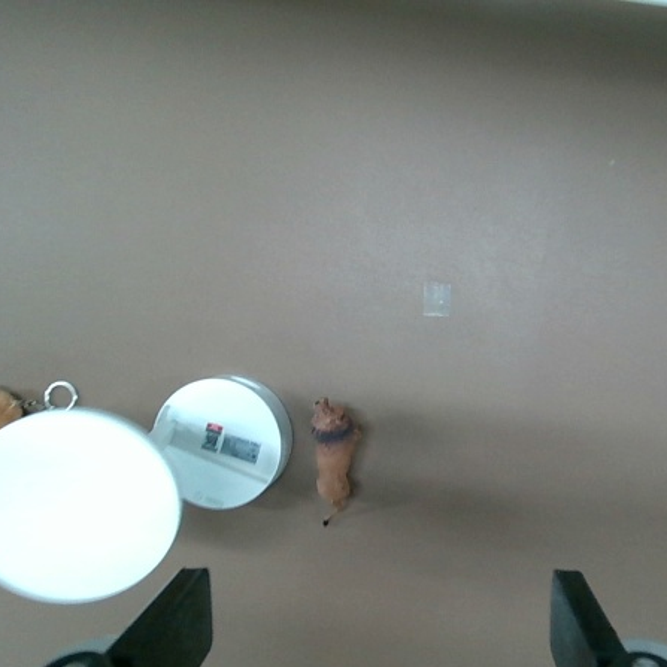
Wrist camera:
(1) Tell me how far the end effector's fingertips are from the tan toy at pixel x=336, y=433. In meters, please. Round it. Leave out the unit.
Solution: 0.31
